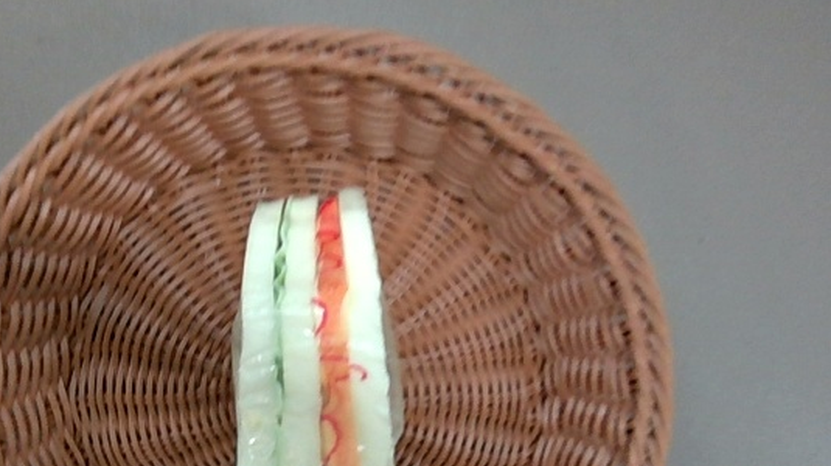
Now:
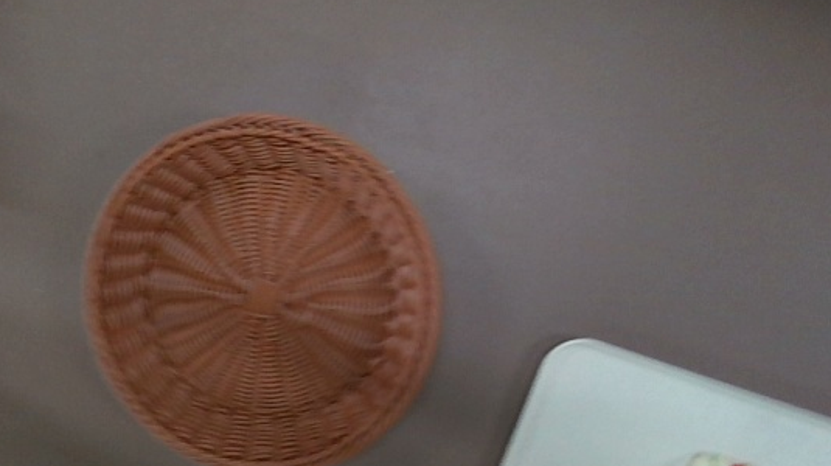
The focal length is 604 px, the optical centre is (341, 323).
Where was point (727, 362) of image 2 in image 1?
out of view
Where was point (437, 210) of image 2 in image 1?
hidden
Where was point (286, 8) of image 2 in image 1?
out of view
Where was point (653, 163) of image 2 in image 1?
out of view
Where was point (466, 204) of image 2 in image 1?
[686, 308]
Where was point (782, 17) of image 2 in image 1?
out of view
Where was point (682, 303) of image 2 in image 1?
out of view
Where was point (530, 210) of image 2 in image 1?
[783, 343]
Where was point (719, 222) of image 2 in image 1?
out of view
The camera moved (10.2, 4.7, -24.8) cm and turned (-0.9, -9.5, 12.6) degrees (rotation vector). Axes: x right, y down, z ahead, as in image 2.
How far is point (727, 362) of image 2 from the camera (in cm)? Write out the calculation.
Same point in image 1: out of view, so can't triangulate
Depth by eye ≈ 50.3 cm
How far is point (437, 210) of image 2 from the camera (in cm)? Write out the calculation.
Same point in image 1: hidden, so can't triangulate
Depth by eye ≈ 51.1 cm
